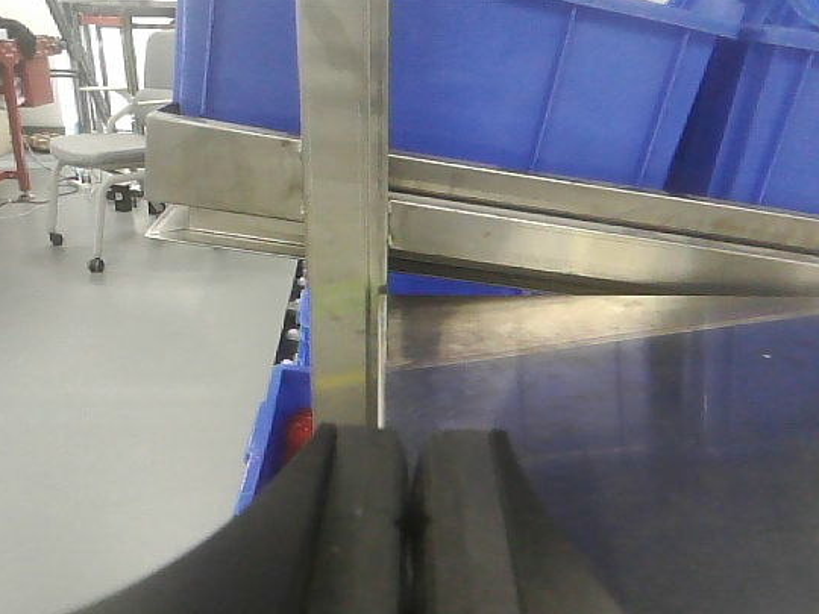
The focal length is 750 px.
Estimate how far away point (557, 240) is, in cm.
59.0
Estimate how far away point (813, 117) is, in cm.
64.1
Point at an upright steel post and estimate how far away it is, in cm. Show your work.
Pixel: (343, 199)
Edges: (304, 199), (387, 199)
Span in pixels = 387 - 304 = 83 px
Real span ≈ 6.2 cm
Depth = focal length * real span / span in pixels = 750 * 6.2 / 83 = 56.0 cm
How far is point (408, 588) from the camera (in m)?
0.083
